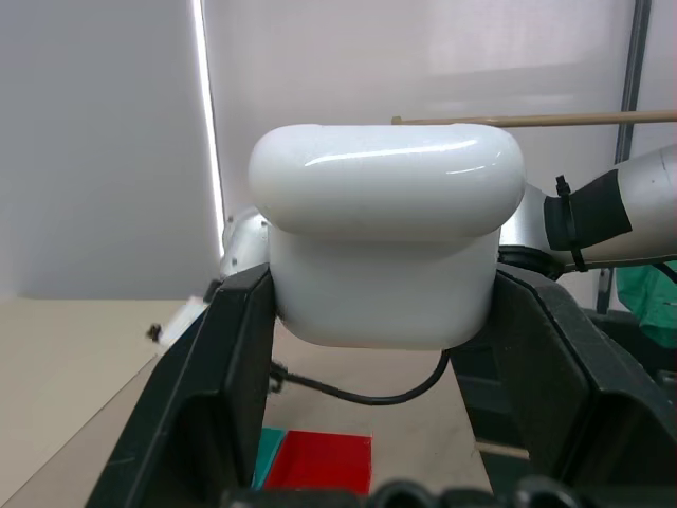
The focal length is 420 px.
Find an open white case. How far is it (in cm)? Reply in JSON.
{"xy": [385, 249], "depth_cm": 8.6}
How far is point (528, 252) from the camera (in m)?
0.270
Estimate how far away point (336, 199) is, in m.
0.074
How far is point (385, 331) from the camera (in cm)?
9.3
